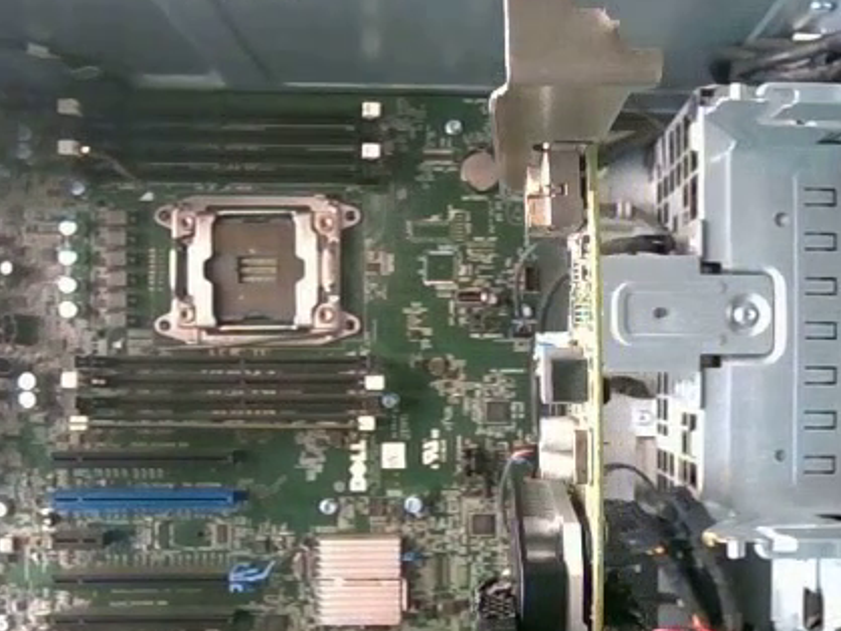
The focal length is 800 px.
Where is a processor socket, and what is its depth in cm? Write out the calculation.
Pixel: (256, 260)
Edges: (172, 270), (341, 270)
Apparent span = 341 - 172 = 169 px
Physical span: about 8.4 cm
Distance from the camera = focal length * physical span / apparent span = 800 * 8.4 / 169 = 39.8 cm
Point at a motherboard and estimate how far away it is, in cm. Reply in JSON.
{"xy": [248, 396], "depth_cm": 39.7}
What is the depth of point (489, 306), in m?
0.405
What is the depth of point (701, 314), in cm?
32.9
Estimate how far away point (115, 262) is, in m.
0.390
